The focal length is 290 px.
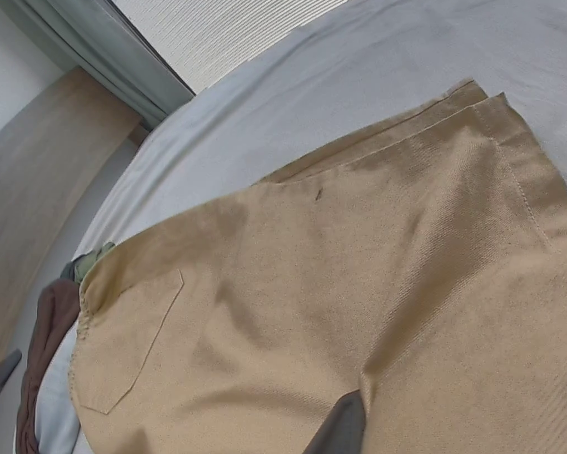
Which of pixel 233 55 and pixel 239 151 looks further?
pixel 233 55

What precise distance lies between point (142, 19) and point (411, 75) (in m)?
1.25

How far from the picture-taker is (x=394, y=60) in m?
0.28

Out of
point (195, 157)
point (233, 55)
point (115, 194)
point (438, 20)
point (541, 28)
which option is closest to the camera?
point (541, 28)

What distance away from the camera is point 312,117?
31.0cm

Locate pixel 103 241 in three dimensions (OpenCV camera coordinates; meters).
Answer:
(-0.421, 0.028, 0.650)

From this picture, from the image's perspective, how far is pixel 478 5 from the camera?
0.849ft

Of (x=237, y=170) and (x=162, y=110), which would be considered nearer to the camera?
(x=237, y=170)

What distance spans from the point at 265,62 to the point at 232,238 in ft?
2.27

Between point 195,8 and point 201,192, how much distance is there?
100.7 centimetres

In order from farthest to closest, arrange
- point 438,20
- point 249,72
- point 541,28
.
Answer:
1. point 249,72
2. point 438,20
3. point 541,28

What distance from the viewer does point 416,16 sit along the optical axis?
13.38 inches

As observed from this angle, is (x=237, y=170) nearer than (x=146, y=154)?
Yes

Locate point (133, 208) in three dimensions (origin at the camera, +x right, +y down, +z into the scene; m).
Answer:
(-0.326, -0.041, 0.620)

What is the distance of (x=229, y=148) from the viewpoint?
41.8 cm

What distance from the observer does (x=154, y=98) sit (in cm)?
119.2

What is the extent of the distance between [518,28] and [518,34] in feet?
0.06

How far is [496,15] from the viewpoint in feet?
0.73

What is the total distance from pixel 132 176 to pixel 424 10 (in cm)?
91.5

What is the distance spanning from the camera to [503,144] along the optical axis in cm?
10.7

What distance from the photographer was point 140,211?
1.868ft

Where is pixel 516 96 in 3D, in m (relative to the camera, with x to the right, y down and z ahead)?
(0.148, -0.093, 0.142)

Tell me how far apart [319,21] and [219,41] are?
1.642 feet
